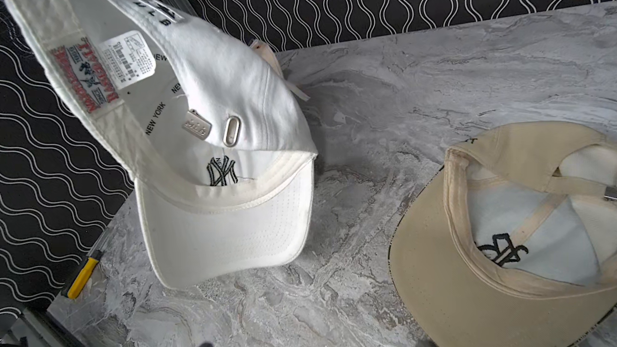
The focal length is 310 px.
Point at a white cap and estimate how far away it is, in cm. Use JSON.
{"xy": [192, 111], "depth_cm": 26.5}
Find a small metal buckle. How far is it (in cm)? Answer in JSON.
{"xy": [614, 194], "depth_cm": 29.2}
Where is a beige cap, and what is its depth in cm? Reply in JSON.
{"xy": [530, 236], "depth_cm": 33.6}
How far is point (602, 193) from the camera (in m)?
0.30
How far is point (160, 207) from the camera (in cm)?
28.6
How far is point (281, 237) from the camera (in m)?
0.32
